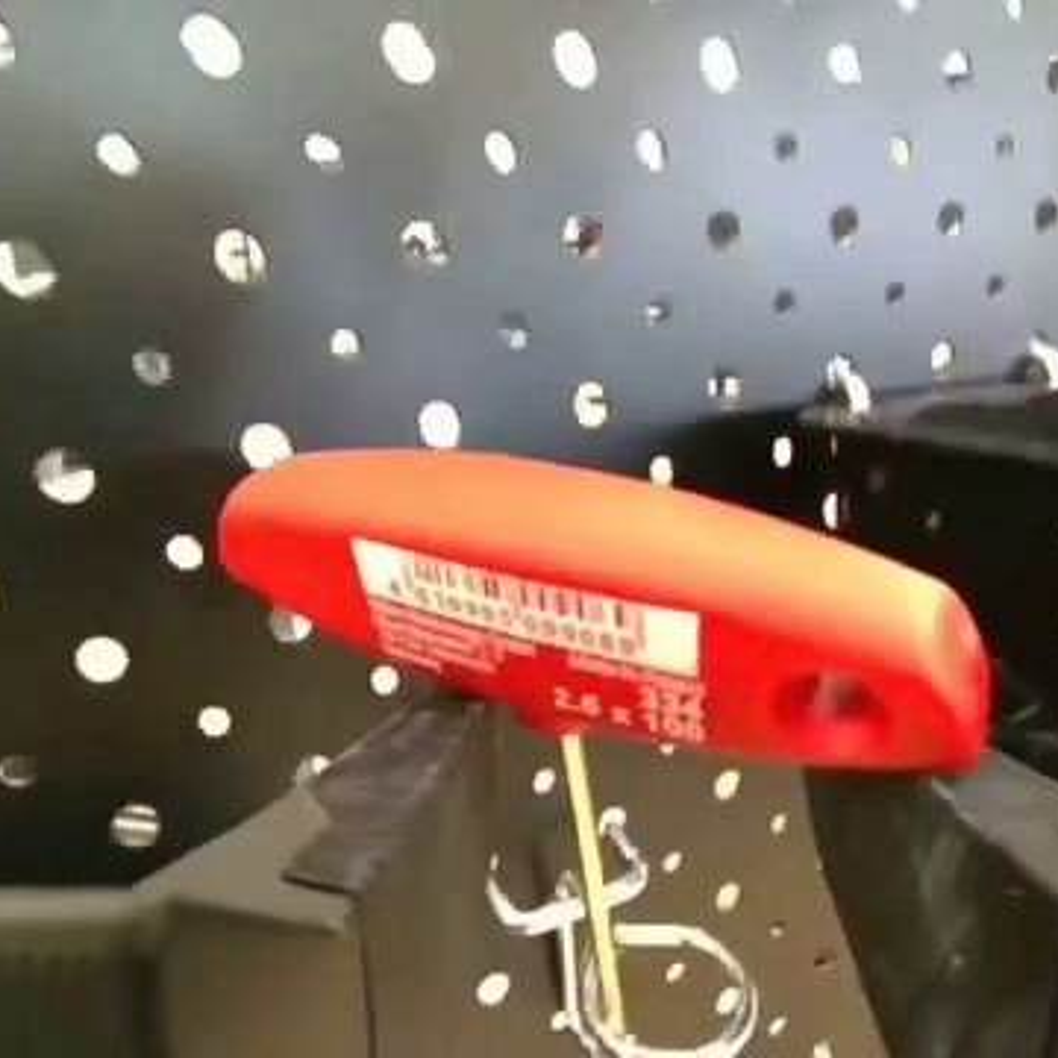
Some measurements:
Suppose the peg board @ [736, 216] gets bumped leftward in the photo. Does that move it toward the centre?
Yes.

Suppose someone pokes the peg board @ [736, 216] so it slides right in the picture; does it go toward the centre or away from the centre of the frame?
Away from the centre.

